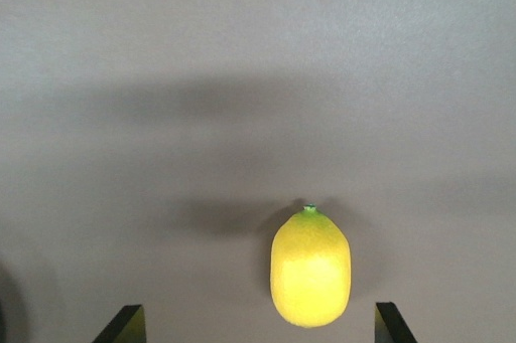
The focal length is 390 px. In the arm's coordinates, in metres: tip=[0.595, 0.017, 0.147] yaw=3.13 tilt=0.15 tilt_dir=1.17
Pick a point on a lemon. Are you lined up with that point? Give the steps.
Lemon: pixel (309, 252)
Going straight down, the gripper lands at: (281, 195)
Error right in the picture: about 0.022 m
Error up in the picture: about -0.021 m
Picture right, in the arm's axes = (cos(yaw), sin(yaw)) = (cos(3.13), sin(3.13)) = (-1.000, 0.012)
Picture up, in the arm's axes = (-sin(yaw), cos(yaw)) = (-0.012, -1.000)
Move = error right * picture right + error up * picture up = 0.022 * (-1.000, 0.012) + (-0.021) * (-0.012, -1.000) = (-0.022, 0.021) m
Target = tip + move = (0.595, 0.017) + (-0.022, 0.021) = (0.573, 0.038) m
Distance to move = sqrt((-0.022)^2 + 0.021^2) = 0.030 m
Lined up (within 0.02 m)? 0.030 >= 0.02, so no
